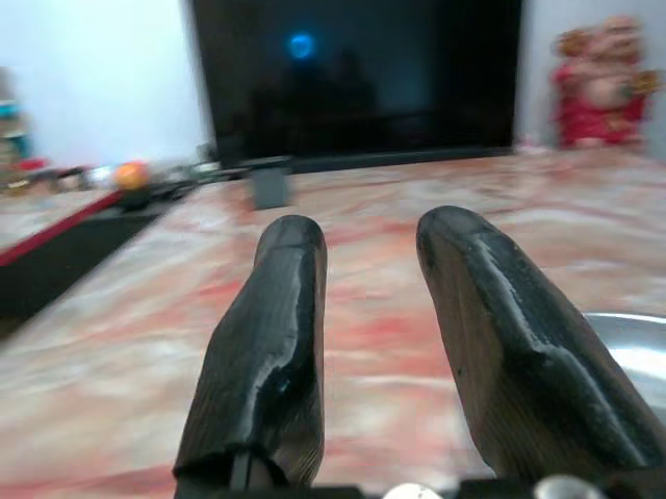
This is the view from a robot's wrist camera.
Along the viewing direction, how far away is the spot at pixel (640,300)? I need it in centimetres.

32.9 cm

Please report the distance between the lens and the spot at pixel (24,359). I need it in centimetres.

33.3 cm

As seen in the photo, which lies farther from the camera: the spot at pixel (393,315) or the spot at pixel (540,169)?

the spot at pixel (540,169)

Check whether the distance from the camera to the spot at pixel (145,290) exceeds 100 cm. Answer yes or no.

no

